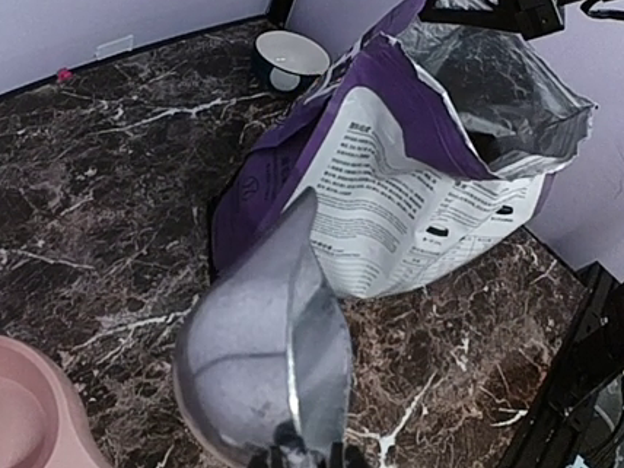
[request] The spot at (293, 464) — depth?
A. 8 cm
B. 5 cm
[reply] A
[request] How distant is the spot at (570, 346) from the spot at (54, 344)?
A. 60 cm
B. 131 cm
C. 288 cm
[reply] A
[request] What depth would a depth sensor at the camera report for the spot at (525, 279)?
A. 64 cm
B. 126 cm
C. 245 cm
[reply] A
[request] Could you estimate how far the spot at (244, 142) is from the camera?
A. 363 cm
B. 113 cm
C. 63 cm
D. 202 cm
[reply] C
